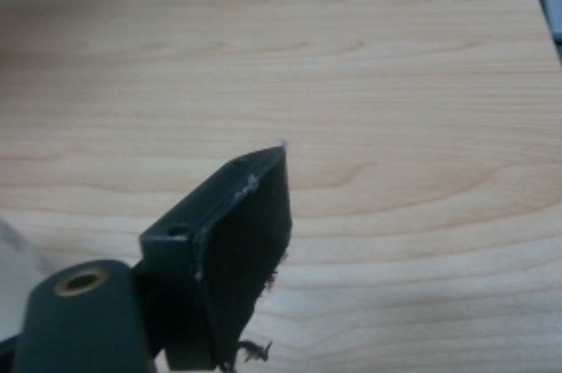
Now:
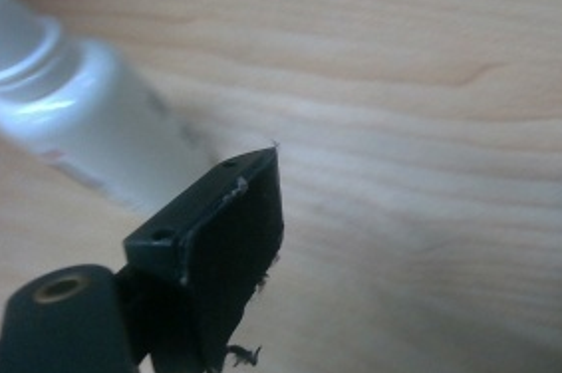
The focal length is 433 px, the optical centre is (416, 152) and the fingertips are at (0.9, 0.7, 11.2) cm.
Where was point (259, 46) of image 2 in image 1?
[137, 174]
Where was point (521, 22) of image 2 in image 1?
[387, 127]
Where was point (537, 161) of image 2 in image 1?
[413, 242]
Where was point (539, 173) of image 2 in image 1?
[416, 252]
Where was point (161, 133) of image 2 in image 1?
[17, 266]
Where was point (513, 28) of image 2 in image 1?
[381, 132]
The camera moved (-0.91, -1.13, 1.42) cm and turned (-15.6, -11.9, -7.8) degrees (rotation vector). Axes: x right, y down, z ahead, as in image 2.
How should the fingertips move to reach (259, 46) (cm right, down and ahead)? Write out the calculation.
In image 1: (137, 174)
Lens distortion: small
Corrected for the turn = (137, 174) rotated by (15.6, 11.9, 7.8) degrees = (251, 28)
Shift in y = 28 − 46 = -18 px
Pixels from centre = 28 − 152 = -124 px
Depth = (focal length × move down − pixels from centre × move ahead) ÷ shift = (433 × (-1.13) − (-124) × 1.42) ÷ (-18) = (-489.29 − (-176.08)) ÷ (-18) = -313.21 ÷ (-18) = 17.4 cm
Right of the camera = (x − centre x) × depth ÷ focal length = (259 − 416) × 17.4 ÷ 433 = -6.3 cm
Down from the camera = (y − centre y) × depth ÷ focal length = (46 − 152) × 17.4 ÷ 433 = -4.3 cm
Offset = (right, down, depth) − fingertips = (-6.3, -4.3, 17.4) − (0.9, 0.7, 11.2) = (-7.2, -5.0, 6.2) cm
Is that point where the fingertips would close? no
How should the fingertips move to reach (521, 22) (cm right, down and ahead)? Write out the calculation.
In image 1: (387, 127)
Lens distortion: small
Corrected for the turn = (387, 127) rotated by (15.6, 11.9, 7.8) degrees = (491, 5)
Shift in x = 491 − 521 = -30 px
Pixels from centre = 491 − 416 = 75 px
Depth = (focal length × move right − pixels from centre × move ahead) ÷ shift = (433 × (-0.91) − 75 × 1.42) ÷ (-30) = (-394.03 − 106.5) ÷ (-30) = -500.53 ÷ (-30) = 16.7 cm
Right of the camera = (x − centre x) × depth ÷ focal length = (521 − 416) × 16.7 ÷ 433 = 4.0 cm
Down from the camera = (y − centre y) × depth ÷ focal length = (22 − 152) × 16.7 ÷ 433 = -5.0 cm
Offset = (right, down, depth) − fingertips = (4.0, -5.0, 16.7) − (0.9, 0.7, 11.2) = (3.1, -5.7, 5.5) cm
Is that point where the fingertips would close? no
